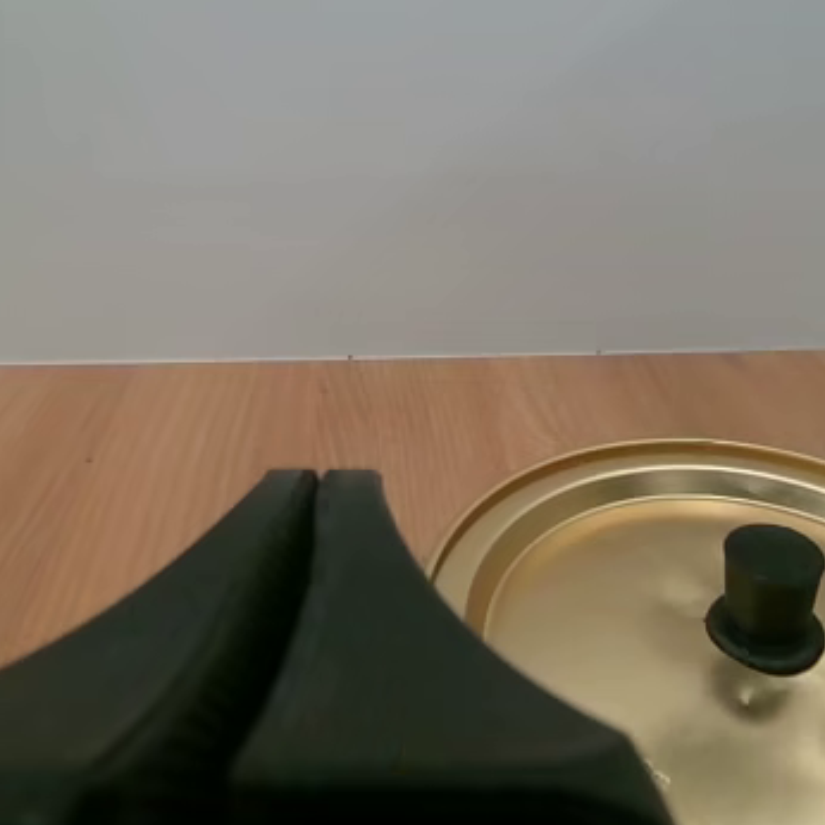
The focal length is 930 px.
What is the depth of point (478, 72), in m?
0.450
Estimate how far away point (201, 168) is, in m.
0.464
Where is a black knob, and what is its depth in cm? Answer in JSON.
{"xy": [764, 623], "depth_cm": 21.3}
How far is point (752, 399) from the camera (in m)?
0.475
